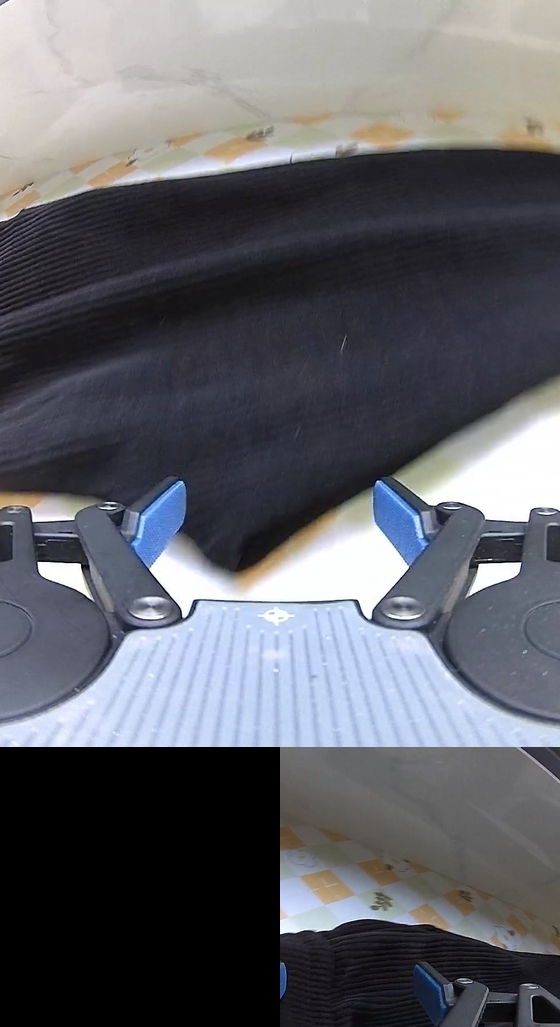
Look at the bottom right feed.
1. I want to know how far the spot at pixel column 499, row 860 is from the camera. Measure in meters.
0.56 m
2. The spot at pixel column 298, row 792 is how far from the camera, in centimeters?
42 cm
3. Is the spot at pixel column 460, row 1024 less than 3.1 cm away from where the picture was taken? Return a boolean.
False
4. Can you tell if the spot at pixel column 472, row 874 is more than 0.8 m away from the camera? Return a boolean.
False
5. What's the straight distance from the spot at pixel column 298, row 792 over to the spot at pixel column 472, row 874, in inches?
13 in
